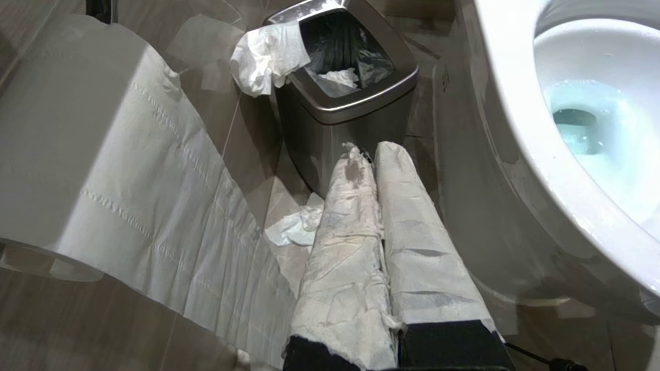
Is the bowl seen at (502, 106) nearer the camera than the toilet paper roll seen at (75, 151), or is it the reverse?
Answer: toilet paper roll
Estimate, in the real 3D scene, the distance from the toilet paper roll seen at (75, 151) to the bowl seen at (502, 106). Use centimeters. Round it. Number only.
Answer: 37
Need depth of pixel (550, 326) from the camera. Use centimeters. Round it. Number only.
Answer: 70
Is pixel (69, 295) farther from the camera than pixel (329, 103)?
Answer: No.
